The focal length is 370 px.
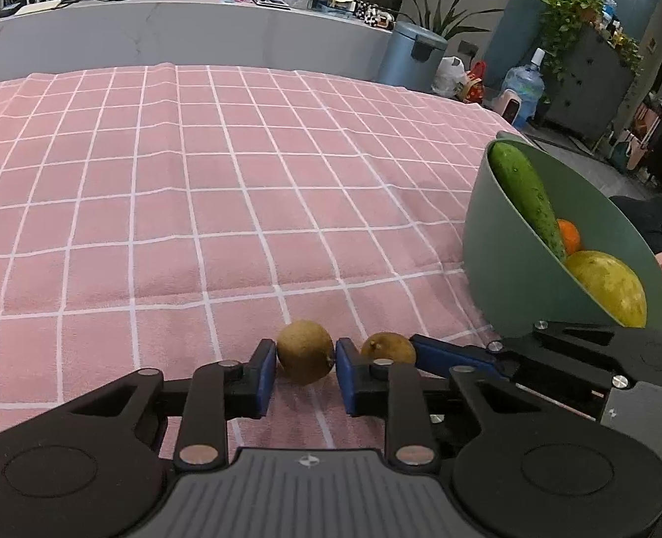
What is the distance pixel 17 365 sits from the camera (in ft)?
0.40

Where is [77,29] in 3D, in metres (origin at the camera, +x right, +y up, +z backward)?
(-0.982, 0.944, -0.953)

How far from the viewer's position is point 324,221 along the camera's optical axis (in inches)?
9.77

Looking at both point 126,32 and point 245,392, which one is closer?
point 245,392

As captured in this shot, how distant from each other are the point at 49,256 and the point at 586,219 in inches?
16.31

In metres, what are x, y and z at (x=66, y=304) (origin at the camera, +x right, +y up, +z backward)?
(-0.133, -0.019, -0.150)

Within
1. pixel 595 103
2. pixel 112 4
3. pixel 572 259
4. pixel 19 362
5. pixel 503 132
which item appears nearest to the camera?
pixel 19 362

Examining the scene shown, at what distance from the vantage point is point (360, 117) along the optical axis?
387 millimetres

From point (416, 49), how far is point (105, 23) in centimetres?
126.3

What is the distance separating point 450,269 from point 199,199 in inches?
7.03

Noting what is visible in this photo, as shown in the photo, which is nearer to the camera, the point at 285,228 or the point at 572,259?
the point at 572,259

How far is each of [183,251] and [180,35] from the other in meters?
1.46

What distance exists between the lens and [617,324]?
138 millimetres

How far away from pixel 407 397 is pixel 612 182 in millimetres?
3282

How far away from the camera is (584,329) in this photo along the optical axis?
0.14 meters

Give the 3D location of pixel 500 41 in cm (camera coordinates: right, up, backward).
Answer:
(119.1, 153.3, -196.2)

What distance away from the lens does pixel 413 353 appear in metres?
0.17

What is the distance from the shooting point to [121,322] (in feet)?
0.51

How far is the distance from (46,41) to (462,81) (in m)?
2.14

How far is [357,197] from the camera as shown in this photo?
0.28 m

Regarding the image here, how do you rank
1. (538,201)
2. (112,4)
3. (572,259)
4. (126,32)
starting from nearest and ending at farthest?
(572,259), (538,201), (112,4), (126,32)

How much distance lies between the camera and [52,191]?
193mm

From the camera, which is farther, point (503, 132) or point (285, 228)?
point (503, 132)
